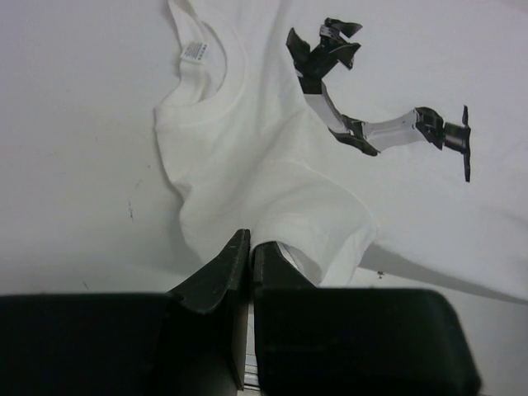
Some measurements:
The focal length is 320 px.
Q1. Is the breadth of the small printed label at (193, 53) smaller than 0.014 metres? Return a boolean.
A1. false

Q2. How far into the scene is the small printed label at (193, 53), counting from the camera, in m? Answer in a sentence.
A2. The z-distance from the camera to the small printed label at (193, 53) is 0.374 metres.

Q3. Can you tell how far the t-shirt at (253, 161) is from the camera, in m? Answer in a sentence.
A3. In camera coordinates, the t-shirt at (253, 161) has a depth of 0.362 metres.

